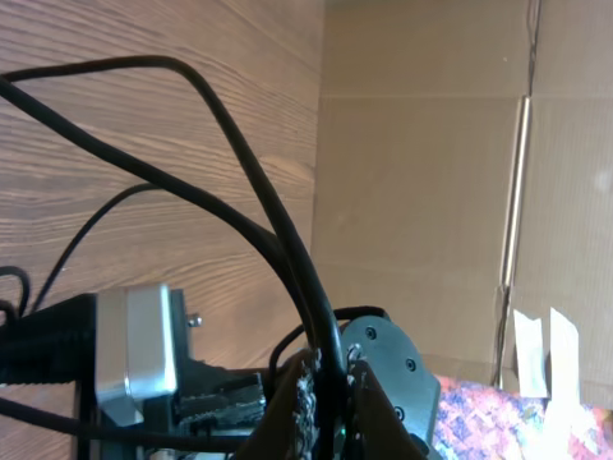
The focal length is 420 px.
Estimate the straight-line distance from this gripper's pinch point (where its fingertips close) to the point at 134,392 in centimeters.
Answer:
7.8

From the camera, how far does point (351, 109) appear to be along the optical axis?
3.035ft

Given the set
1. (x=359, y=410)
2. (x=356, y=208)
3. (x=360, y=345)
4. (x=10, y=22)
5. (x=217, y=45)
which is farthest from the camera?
(x=356, y=208)

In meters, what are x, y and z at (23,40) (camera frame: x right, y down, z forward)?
(-0.236, -0.159, 0.366)

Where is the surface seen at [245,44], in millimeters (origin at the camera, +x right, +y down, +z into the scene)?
(-94, -293, 663)

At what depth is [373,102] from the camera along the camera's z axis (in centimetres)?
90.4

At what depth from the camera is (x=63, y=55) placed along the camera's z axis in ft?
1.303

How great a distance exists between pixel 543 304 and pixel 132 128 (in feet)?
2.593

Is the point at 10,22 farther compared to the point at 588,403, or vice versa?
the point at 588,403

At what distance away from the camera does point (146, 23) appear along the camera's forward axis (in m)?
0.479

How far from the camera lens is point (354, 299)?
956 mm

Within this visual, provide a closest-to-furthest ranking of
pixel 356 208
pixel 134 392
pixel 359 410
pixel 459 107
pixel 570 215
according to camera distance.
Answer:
pixel 359 410 < pixel 134 392 < pixel 570 215 < pixel 459 107 < pixel 356 208

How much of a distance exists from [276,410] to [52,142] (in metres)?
0.413

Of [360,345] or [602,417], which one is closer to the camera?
[360,345]

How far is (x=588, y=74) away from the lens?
0.734 meters

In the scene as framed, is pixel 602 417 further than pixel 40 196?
Yes

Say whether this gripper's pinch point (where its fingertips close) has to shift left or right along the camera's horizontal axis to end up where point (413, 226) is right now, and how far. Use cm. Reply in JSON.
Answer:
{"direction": "right", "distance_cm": 22.6}

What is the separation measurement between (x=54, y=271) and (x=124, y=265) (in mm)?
83

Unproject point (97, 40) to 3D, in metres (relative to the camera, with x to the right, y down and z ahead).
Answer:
(-0.206, -0.188, 0.427)

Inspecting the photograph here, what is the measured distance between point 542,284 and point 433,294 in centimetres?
21.8

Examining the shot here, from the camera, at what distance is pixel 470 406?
88.4 cm

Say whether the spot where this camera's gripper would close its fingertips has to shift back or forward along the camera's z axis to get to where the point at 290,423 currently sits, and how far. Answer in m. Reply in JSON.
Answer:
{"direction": "back", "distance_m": 0.031}

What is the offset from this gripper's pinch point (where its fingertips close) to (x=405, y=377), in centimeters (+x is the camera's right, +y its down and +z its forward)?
(4.1, 3.8, 10.2)

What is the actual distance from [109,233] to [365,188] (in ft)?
1.915

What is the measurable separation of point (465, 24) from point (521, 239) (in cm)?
45.1

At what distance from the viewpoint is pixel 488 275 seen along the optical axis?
0.835 metres

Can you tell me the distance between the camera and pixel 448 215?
2.810 feet
